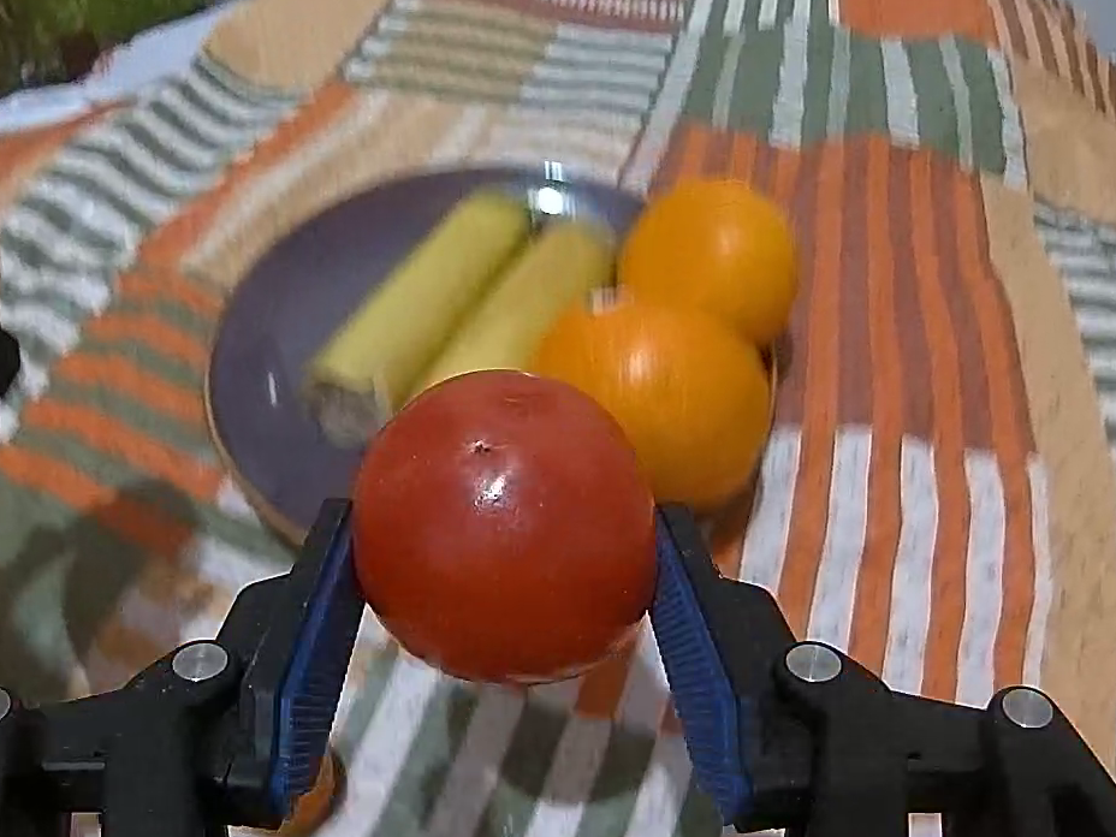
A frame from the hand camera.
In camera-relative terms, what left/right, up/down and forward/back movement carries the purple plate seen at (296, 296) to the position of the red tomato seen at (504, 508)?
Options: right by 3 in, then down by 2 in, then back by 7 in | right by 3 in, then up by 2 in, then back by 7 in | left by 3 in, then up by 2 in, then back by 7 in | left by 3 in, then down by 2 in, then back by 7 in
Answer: right by 3 in, then down by 2 in, then back by 7 in
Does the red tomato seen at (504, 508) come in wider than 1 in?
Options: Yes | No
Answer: Yes
